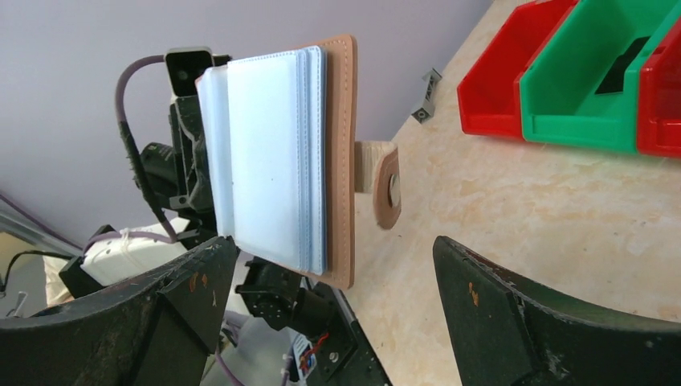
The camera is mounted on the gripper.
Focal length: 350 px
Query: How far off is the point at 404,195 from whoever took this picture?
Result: ~59.4 cm.
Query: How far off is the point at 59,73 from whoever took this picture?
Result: ~62.2 cm.
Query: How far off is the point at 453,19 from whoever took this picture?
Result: ~79.0 cm.
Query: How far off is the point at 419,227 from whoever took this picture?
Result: ~50.7 cm.
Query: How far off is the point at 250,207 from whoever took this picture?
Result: ~17.2 cm.
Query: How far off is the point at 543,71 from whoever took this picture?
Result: ~36.7 cm.
